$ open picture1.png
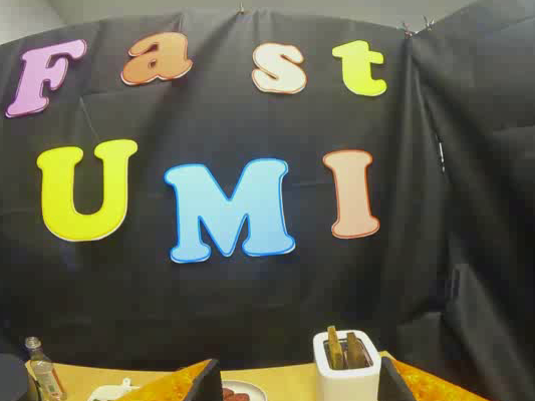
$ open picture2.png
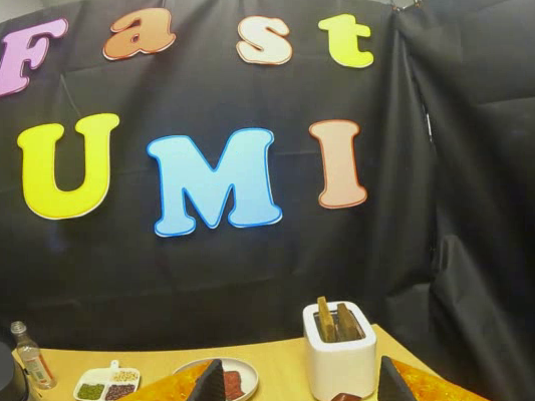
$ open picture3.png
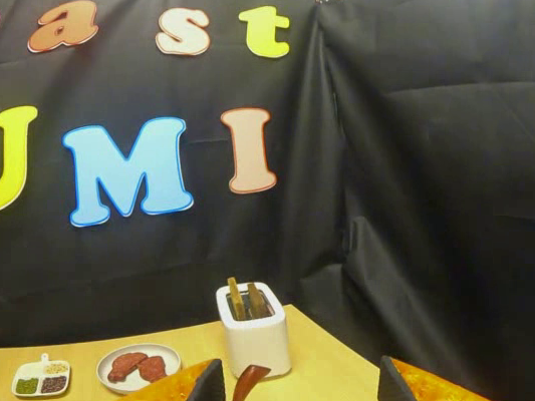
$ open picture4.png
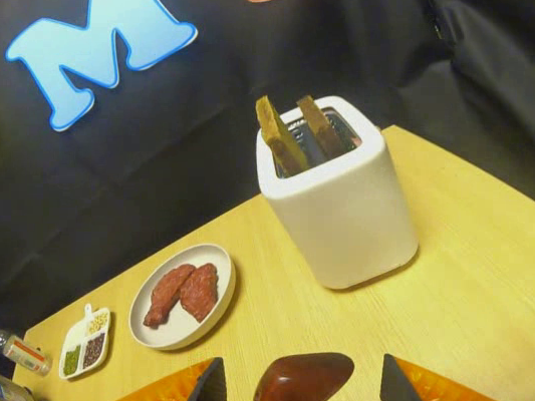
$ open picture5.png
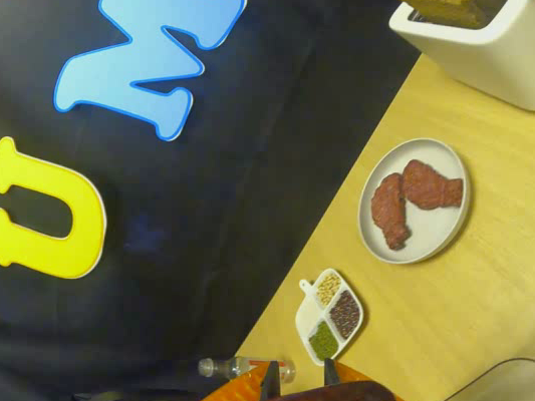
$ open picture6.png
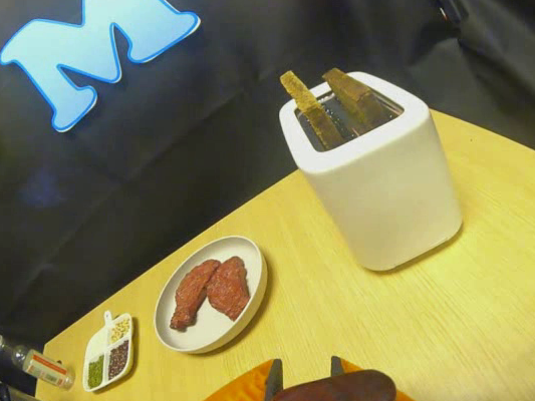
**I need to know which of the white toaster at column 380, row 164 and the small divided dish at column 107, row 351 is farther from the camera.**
the small divided dish

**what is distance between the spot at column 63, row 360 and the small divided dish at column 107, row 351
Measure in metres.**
0.262 metres

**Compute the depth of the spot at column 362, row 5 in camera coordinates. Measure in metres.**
0.550 metres

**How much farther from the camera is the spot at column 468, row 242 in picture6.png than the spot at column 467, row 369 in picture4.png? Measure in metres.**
0.077 metres

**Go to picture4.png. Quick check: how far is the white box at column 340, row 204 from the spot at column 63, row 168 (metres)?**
0.578 metres

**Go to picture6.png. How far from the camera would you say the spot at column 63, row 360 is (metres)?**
0.549 metres

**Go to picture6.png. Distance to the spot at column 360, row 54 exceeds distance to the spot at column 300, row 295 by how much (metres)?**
0.262 metres

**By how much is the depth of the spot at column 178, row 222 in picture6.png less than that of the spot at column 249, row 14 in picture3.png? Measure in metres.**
0.405 metres

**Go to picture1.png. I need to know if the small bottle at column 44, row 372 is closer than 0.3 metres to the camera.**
no

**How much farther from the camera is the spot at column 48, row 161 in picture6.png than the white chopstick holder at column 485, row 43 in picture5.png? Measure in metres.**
0.310 metres

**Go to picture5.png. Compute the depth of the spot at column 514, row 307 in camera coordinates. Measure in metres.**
0.246 metres

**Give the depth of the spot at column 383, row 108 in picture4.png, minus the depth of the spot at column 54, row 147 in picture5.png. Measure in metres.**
0.149 metres

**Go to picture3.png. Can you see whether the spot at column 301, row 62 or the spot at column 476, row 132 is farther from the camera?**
the spot at column 301, row 62

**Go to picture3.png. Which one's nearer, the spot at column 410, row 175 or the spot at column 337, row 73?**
the spot at column 410, row 175

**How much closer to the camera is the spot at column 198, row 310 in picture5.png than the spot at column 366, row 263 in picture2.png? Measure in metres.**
0.232 metres

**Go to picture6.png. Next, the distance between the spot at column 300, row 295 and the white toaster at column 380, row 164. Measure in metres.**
0.199 metres

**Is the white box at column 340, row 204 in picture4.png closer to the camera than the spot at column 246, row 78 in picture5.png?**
yes

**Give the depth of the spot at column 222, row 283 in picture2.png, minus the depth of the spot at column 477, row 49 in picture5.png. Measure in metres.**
0.613 metres

